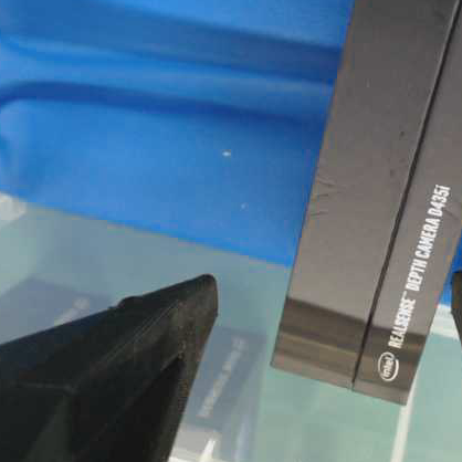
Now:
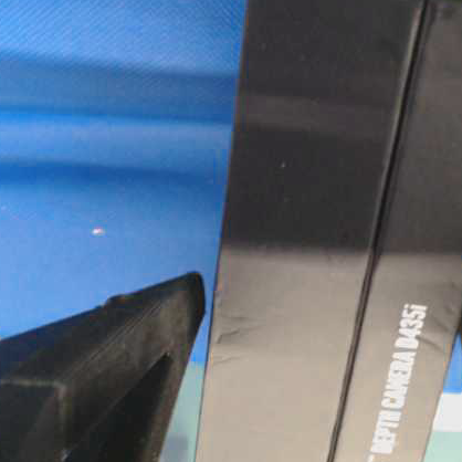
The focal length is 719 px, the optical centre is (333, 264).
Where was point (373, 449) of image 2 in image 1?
[406, 286]
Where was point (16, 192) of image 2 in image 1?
[171, 118]
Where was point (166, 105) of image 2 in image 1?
[286, 62]
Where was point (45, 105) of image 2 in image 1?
[201, 56]
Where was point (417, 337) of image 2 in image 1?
[442, 209]
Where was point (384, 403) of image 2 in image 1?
[416, 254]
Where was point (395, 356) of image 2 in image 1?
[426, 220]
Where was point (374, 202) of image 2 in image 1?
[422, 114]
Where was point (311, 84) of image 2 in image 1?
[390, 35]
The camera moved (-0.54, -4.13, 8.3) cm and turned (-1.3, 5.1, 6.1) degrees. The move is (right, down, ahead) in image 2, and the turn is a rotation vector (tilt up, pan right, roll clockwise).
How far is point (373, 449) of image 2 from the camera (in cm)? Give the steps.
Match in image 1: (406, 286)
Lens distortion: small
With the camera's turn undone = (406, 286) rotated by (1.3, -5.1, -6.1) degrees = (343, 265)
Parallax in y = 265 - 449 = -184 px
Pixels from centre = 265 - 264 = 1 px
Depth = (focal length × move down - pixels from centre × move ahead) / parallax = (719 × (-4.13) - 1 × 8.3) / (-184) = (-2969.47 - 8.3) / (-184) = -2977.77 / (-184) = 16.2 cm
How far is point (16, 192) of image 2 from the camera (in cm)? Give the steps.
Match in image 1: (171, 118)
Lens distortion: small
With the camera's turn undone = (171, 118) rotated by (1.3, -5.1, -6.1) degrees = (85, 119)
Parallax in y = 119 - 192 = -73 px
Pixels from centre = 119 - 264 = -145 px
Depth = (focal length × move down - pixels from centre × move ahead) / parallax = (719 × (-4.13) - (-145) × 8.3) / (-73) = (-2969.47 - (-1203.5)) / (-73) = -1765.97 / (-73) = 24.2 cm
